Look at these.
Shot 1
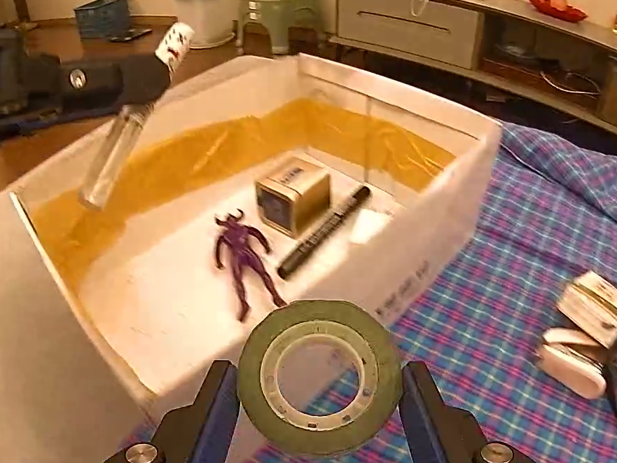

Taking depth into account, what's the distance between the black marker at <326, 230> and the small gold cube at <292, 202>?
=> 4.0 cm
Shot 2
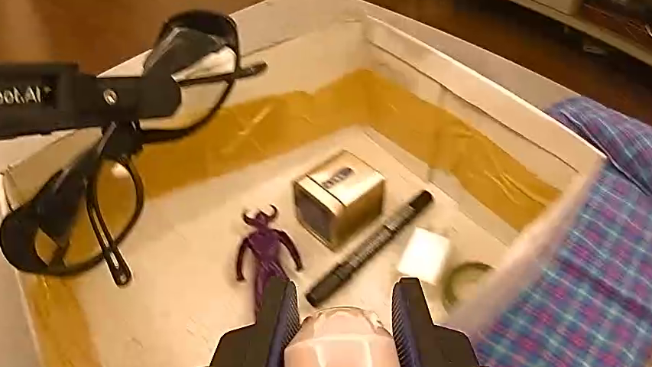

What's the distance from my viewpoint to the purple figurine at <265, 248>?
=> 33.0 cm
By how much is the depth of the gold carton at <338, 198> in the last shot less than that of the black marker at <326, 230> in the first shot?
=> 5.0 cm
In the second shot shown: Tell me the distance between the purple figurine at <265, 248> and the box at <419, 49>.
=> 18.2 cm
